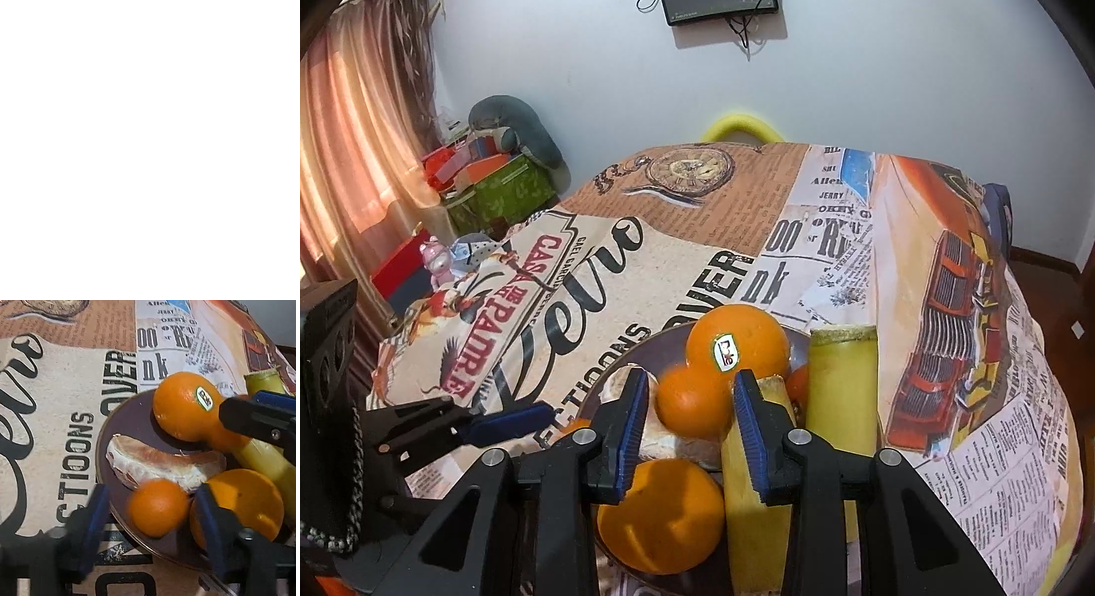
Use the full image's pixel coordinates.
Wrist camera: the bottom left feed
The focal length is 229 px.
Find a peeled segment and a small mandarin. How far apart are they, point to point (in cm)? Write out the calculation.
Peeled segment: pixel (161, 465), depth ~ 16.4 cm
Small mandarin: pixel (158, 508), depth ~ 13.1 cm
Offset in the image plane ~ 2.1 cm
Depth offset = 16.4 - 13.1 = 3.3 cm
Total distance = sqrt(offset in the image plane**2 + depth offset**2) = sqrt(2.1**2 + 3.3**2) = 3.9 cm
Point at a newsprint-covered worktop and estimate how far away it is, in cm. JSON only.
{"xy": [34, 415], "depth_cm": 20.8}
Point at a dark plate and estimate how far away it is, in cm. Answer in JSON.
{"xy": [116, 430], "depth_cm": 19.1}
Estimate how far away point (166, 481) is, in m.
0.15
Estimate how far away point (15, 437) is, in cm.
18.5
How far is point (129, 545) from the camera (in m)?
0.15
